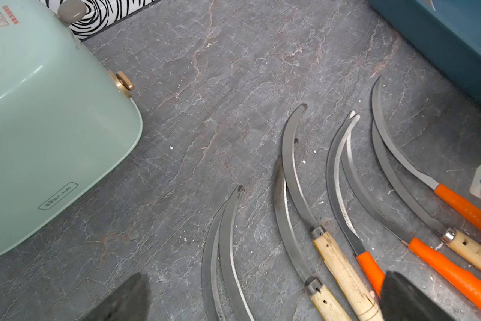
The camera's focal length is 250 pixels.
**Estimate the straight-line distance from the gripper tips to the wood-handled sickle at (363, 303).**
Around 21.2 cm.

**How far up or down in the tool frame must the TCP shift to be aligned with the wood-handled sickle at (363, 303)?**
Down: 16.3 cm.

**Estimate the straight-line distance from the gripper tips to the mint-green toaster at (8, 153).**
Around 23.8 cm.

